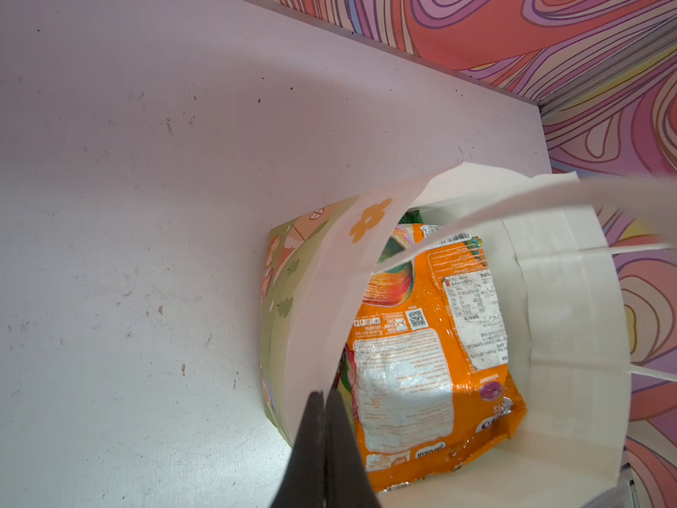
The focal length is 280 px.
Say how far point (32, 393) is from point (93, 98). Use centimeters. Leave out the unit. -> 28.3
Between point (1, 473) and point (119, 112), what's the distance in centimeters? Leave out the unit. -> 33.3
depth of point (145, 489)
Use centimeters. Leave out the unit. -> 26.4
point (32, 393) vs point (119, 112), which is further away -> point (119, 112)
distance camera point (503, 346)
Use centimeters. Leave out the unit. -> 20.1
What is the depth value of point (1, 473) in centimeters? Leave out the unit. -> 22.1
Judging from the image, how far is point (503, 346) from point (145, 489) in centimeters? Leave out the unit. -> 34.0
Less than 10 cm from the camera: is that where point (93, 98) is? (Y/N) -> N
